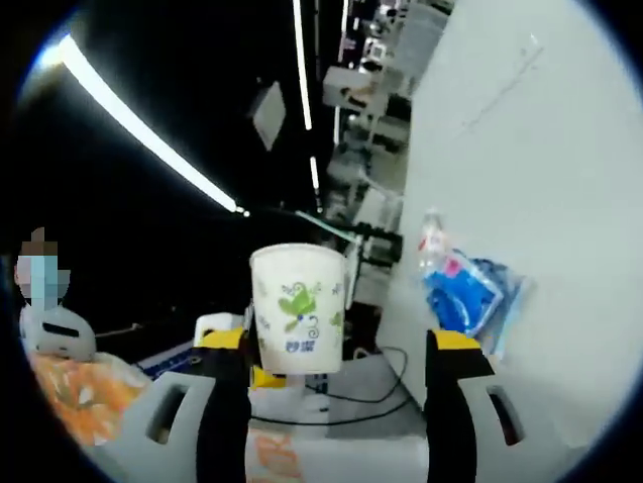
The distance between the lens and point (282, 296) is 0.4 feet.
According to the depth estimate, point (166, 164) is 4.7 feet from the camera.
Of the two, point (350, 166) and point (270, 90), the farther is point (350, 166).
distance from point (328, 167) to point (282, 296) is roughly 17.0 feet
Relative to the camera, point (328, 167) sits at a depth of 16.3 feet.
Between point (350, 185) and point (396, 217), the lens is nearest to point (396, 217).
